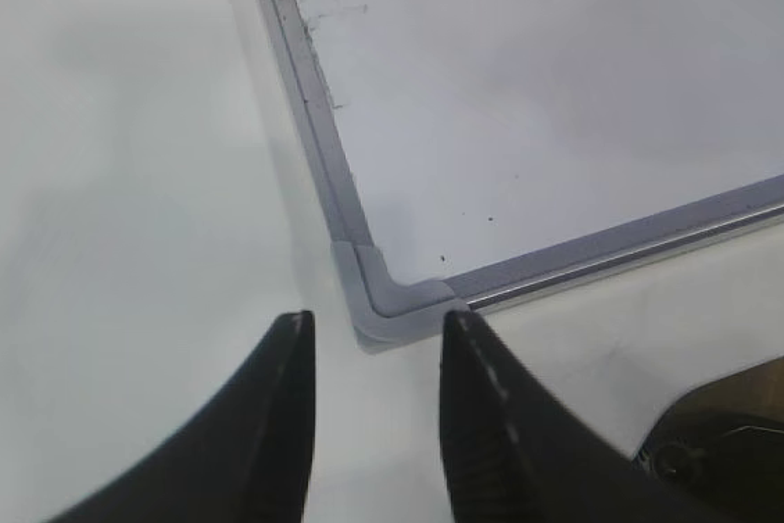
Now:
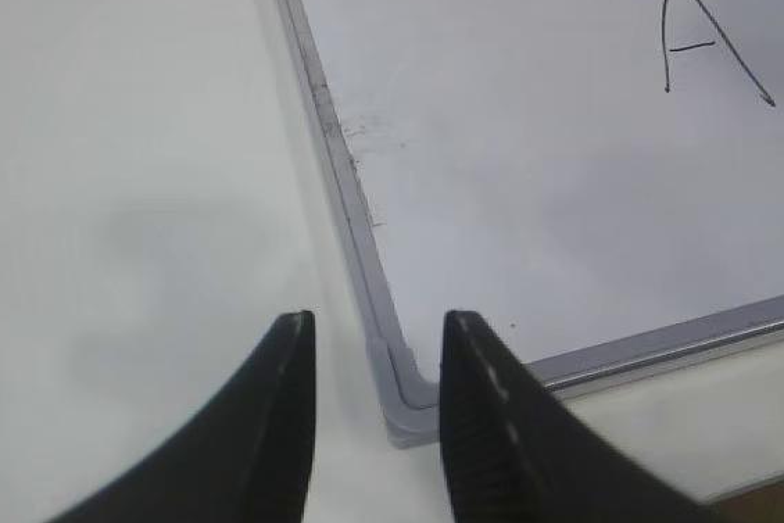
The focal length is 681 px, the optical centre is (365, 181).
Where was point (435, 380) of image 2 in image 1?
[406, 284]
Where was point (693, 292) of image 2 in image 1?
[688, 173]
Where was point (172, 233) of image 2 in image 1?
[101, 121]
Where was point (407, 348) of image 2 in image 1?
[375, 248]
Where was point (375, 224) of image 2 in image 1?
[335, 106]
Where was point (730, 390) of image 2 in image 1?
[721, 279]
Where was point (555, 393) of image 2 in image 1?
[536, 291]
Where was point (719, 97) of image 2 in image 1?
out of view
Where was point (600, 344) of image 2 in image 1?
[585, 236]
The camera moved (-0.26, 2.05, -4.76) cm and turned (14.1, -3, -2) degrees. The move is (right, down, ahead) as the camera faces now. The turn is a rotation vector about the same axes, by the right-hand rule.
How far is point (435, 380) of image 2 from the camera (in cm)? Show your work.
Same point in image 1: (406, 284)
Lens distortion: small
With the camera's turn undone = (406, 284) rotated by (-14.1, 3, 2) degrees = (439, 469)
Parallax in y = 469 - 380 = 89 px
Pixels from centre = 469 - 181 = 288 px
Depth = (focal length × move down - pixels from centre × move ahead) / parallax = (681 × 2.05 - 288 × (-4.76)) / 89 = (1396.05 - (-1370.88)) / 89 = 2766.93 / 89 = 31.1 cm
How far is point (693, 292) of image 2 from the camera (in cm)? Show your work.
Same point in image 1: (688, 173)
Lens distortion: small
With the camera's turn undone = (688, 173) rotated by (-14.1, 3, 2) degrees = (741, 359)
Parallax in y = 359 - 292 = 67 px
Pixels from centre = 359 - 181 = 178 px
Depth = (focal length × move down - pixels from centre × move ahead) / parallax = (681 × 2.05 - 178 × (-4.76)) / 67 = (1396.05 - (-847.28)) / 67 = 2243.33 / 67 = 33.5 cm
